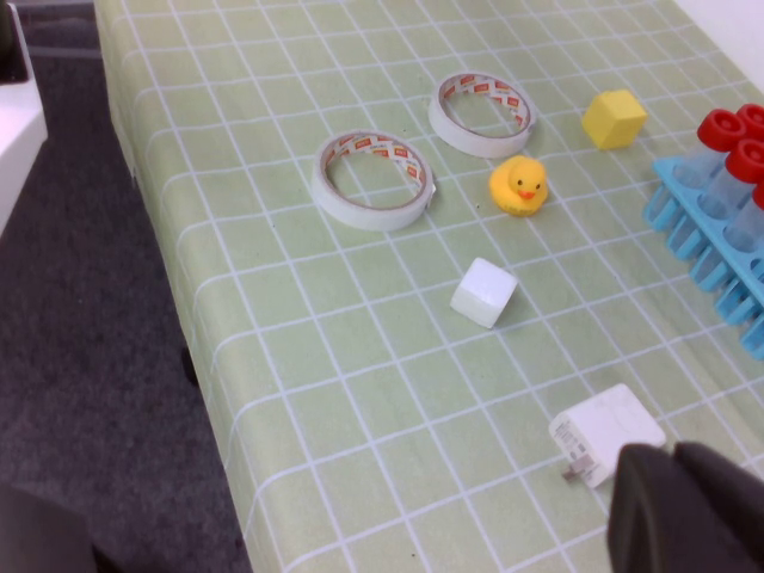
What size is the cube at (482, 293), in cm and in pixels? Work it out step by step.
Real size ~ 4.0 cm
Edges: (469, 317), (498, 267)
Size in the image = sqrt((498 - 469)**2 + (317 - 267)**2) = 58 px
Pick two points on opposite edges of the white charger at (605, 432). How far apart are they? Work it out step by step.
Real size ~ 5.9 cm
Edges: (567, 456), (644, 408)
Size in the image = sqrt((644 - 567)**2 + (456 - 408)**2) = 91 px
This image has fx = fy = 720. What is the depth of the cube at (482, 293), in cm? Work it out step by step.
Depth = focal length * real size / size in the image = 720 * 4.0 / 58 = 49.7 cm
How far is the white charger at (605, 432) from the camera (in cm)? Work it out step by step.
Depth = focal length * real size / size in the image = 720 * 5.9 / 91 = 46.7 cm
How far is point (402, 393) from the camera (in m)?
0.469
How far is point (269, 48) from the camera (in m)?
0.652
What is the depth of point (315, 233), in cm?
53.6
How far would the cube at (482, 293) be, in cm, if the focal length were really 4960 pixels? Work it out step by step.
Depth = focal length * real size / size in the image = 4960 * 4.0 / 58 = 342.1 cm
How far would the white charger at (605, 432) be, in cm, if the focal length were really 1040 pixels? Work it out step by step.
Depth = focal length * real size / size in the image = 1040 * 5.9 / 91 = 67.4 cm
